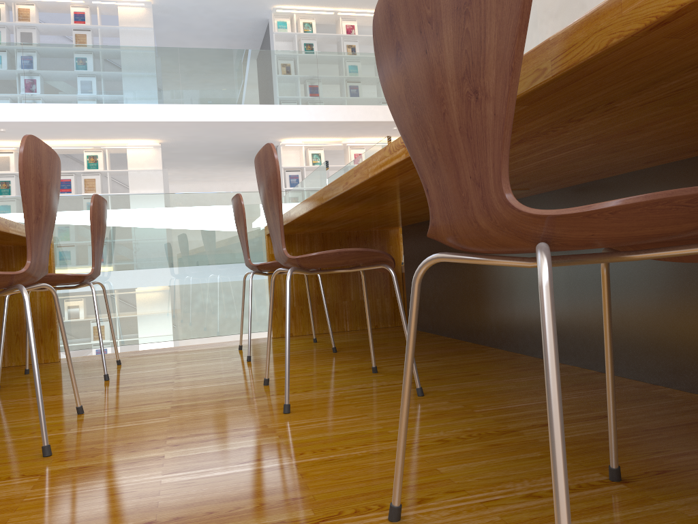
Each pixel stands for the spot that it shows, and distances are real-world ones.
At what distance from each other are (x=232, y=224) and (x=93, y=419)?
177cm

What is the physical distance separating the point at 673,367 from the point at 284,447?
981mm

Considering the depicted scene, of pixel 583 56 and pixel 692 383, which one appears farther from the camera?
pixel 692 383

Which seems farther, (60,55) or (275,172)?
(60,55)

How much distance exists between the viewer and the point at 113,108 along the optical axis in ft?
24.4

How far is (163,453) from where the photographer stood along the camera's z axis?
1.24m

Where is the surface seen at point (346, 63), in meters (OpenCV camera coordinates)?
(-0.03, -2.74, 8.35)

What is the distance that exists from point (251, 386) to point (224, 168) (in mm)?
9736

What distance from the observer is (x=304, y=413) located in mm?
1506

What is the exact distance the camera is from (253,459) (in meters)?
1.16

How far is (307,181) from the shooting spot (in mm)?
5900

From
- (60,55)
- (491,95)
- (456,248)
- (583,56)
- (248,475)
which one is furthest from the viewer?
(60,55)

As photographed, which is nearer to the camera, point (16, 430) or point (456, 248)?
point (456, 248)

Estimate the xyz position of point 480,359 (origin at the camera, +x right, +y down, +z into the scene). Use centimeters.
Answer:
(46, 34, 214)

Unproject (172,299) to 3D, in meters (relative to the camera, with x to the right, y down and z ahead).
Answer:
(-0.91, 0.19, 3.14)

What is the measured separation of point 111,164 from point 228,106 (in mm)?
3833

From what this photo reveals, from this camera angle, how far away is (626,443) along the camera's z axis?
43.6 inches

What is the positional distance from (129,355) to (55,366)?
0.34m

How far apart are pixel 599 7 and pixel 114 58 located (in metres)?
7.98

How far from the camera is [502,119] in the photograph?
0.55 metres

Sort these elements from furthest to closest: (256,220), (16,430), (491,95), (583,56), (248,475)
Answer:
(256,220) > (16,430) > (248,475) > (583,56) > (491,95)

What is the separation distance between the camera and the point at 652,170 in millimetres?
1524

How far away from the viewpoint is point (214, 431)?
54.5 inches
